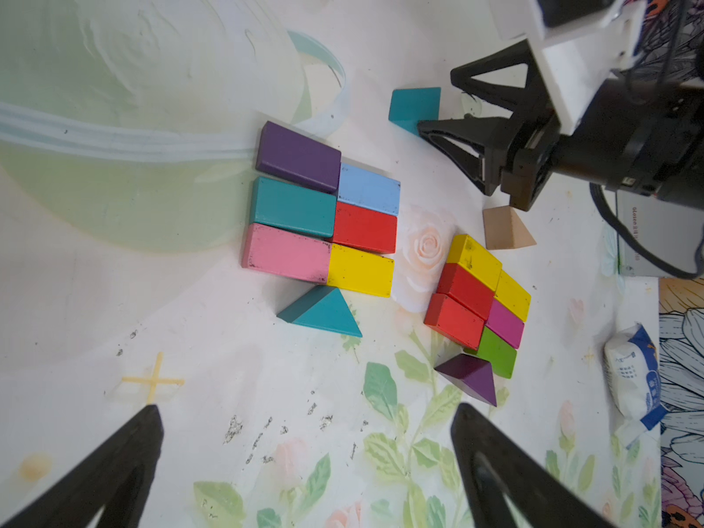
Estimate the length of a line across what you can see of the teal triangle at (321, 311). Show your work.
True size ≈ 2.8 cm
Edges: (318, 329), (327, 286)
Apparent size = √((327 - 318)² + (329 - 286)²) = 44 px
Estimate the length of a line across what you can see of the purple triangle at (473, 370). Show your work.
True size ≈ 3.2 cm
Edges: (463, 391), (479, 358)
Apparent size = √((479 - 463)² + (391 - 358)²) = 37 px
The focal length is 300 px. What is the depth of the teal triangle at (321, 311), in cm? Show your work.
Distance = focal length × true size / apparent size = 300 × 2.8 / 44 = 19.1 cm
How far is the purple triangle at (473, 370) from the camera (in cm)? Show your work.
Distance = focal length × true size / apparent size = 300 × 3.2 / 37 = 25.9 cm
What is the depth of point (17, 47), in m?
0.156
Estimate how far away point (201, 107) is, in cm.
19.6
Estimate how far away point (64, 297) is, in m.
0.160
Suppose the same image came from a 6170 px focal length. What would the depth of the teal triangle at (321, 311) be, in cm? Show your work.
Distance = focal length × true size / apparent size = 6170 × 2.8 / 44 = 392.6 cm
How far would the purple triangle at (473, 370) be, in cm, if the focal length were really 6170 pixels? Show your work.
Distance = focal length × true size / apparent size = 6170 × 3.2 / 37 = 533.6 cm
